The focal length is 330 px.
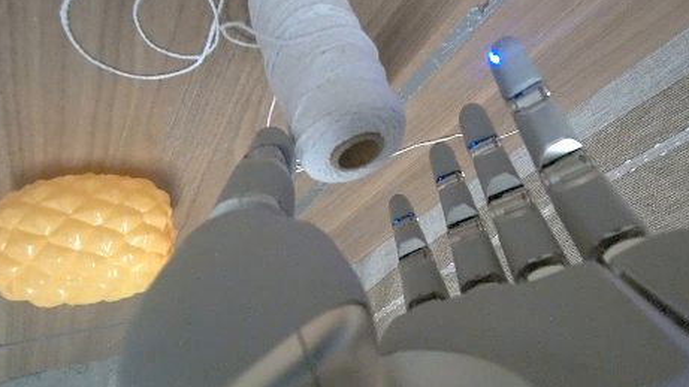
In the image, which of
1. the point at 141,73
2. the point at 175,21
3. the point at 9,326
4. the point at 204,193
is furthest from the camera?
the point at 9,326

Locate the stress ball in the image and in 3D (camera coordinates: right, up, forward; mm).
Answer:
(81, 238), at (-163, -27, 228)

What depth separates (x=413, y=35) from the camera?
23.3 centimetres

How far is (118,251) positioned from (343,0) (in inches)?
7.97

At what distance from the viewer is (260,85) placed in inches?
9.24

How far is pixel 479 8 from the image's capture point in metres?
0.229

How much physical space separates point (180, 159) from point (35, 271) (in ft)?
0.343

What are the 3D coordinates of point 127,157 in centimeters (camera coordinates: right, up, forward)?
(-15.3, 2.3, 25.9)

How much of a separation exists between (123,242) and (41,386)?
2.035 feet

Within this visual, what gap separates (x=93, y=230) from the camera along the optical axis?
0.757 ft

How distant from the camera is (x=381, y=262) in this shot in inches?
24.99

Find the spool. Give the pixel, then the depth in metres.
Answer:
(328,70), 0.135 metres

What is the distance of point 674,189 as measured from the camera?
0.307 m

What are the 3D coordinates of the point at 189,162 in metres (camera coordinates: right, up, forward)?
(-0.121, 0.022, 0.281)

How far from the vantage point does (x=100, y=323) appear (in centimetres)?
53.9

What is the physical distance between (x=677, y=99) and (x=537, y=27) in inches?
7.99

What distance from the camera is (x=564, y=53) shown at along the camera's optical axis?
0.979 ft

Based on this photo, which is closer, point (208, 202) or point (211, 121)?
point (211, 121)

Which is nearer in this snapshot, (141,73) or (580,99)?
(141,73)
